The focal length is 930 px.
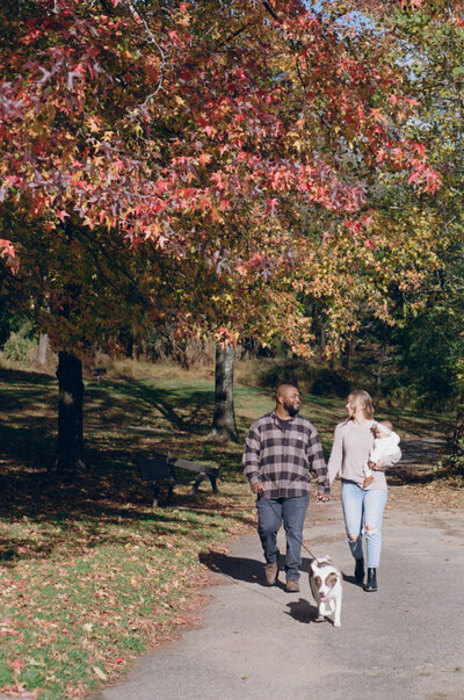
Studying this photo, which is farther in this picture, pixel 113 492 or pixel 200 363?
pixel 200 363

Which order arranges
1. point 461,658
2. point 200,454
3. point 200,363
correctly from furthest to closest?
point 200,363, point 200,454, point 461,658

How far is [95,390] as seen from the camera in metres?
30.6

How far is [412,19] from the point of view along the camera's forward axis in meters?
15.5

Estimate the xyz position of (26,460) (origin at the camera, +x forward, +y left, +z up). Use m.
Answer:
(18.64, 4.15, -2.22)

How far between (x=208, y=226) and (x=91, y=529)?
4210mm

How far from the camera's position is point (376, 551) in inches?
343

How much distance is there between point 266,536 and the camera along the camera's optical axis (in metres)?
8.88

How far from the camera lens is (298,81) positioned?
15078mm

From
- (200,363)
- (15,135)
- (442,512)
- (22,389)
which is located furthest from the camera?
(200,363)

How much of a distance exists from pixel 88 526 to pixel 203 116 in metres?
5.58

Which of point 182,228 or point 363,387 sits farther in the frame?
point 363,387

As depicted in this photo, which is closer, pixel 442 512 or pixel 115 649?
pixel 115 649

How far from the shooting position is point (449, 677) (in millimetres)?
6074

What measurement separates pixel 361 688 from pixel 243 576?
13.3ft

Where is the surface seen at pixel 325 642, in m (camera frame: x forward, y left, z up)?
(7.03, -0.71, -2.22)

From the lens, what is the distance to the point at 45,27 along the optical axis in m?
9.75

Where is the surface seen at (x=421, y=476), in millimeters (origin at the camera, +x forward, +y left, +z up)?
(19859, -4071, -2714)

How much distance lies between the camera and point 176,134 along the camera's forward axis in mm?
13062

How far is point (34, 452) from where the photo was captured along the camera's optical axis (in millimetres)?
19703

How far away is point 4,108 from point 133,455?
46.7ft

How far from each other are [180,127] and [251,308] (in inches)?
105

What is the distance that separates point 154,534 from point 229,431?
43.8 ft
